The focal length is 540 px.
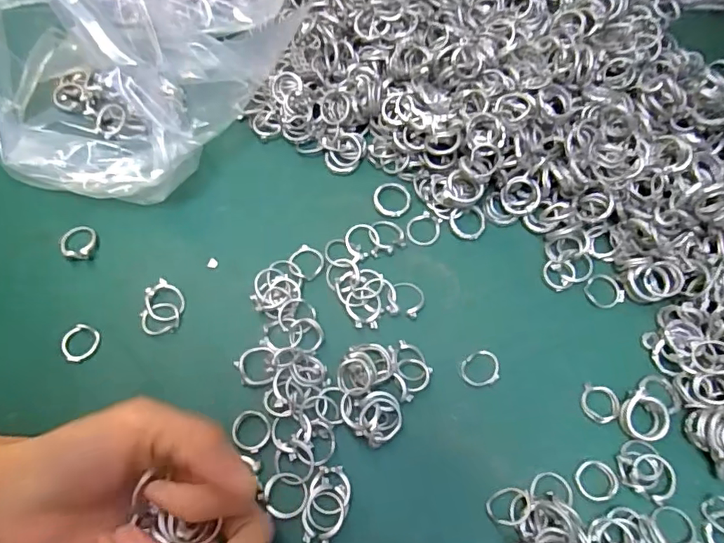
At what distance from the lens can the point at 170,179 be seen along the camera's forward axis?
0.32 m

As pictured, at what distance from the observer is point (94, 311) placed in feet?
1.03

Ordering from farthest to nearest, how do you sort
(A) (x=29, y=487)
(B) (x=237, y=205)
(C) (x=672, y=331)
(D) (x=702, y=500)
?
(B) (x=237, y=205)
(C) (x=672, y=331)
(D) (x=702, y=500)
(A) (x=29, y=487)

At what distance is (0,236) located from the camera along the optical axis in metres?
0.33

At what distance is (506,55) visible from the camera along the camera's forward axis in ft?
1.14

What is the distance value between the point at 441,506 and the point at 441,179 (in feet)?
0.65

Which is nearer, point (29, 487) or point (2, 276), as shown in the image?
point (29, 487)

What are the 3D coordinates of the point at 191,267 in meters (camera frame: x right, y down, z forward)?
(-0.104, -0.002, 0.327)

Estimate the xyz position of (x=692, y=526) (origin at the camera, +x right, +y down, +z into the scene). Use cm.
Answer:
(16.4, 12.7, 26.7)

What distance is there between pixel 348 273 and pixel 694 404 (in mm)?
202

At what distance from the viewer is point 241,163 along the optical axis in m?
0.37

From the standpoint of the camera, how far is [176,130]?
313 mm

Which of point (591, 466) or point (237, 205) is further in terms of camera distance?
point (237, 205)

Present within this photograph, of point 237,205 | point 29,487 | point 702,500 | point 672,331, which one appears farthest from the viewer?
point 237,205

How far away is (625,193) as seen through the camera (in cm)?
32.8

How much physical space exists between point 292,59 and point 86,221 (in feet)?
0.58

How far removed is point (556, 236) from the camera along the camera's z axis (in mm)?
336

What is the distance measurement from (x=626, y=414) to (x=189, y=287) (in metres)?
0.26

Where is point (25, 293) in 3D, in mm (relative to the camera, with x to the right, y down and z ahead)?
(-200, 13, 317)

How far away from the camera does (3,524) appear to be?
0.687 ft

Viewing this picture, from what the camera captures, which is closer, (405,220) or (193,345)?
(193,345)

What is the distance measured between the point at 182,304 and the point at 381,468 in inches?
5.83

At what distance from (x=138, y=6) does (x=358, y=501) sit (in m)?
0.32
